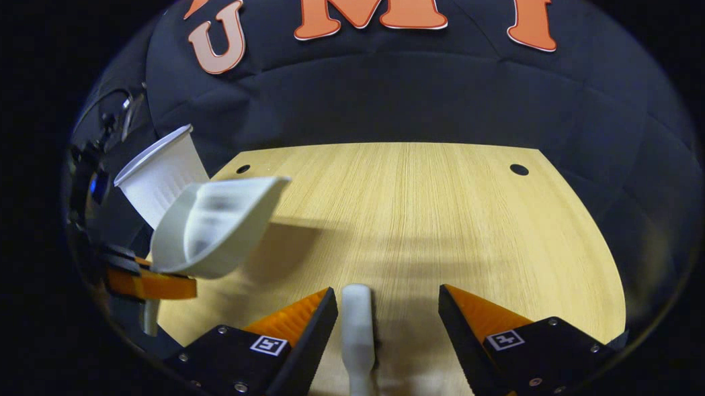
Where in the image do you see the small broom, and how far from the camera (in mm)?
(358, 329), 181 mm

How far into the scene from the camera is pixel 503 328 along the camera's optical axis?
0.068 m

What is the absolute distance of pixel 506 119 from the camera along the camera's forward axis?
1.447 ft

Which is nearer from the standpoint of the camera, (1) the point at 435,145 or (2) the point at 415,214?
(2) the point at 415,214

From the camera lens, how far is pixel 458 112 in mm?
470

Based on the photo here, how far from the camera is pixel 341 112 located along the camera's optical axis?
545 mm

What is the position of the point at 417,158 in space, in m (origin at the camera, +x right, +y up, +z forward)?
(0.155, 0.111, 0.495)

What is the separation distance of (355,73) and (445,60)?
0.226 m

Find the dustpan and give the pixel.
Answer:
[214, 226]

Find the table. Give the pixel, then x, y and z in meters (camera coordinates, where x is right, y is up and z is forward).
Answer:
[432, 219], at (0.131, -0.040, 0.335)

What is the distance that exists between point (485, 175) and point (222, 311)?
22.91 inches

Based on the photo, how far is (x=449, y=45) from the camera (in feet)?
1.138

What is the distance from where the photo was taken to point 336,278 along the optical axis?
273 millimetres

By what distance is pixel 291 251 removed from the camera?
1.058 ft

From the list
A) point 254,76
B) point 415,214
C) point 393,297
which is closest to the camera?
point 393,297

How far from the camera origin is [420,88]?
451 millimetres

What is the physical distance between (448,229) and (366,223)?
134 mm

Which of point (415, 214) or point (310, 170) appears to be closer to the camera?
point (415, 214)

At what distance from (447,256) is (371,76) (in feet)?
1.595

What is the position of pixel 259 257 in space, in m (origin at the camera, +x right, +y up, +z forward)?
(-0.155, -0.109, 0.319)

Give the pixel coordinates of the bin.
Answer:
(157,175)
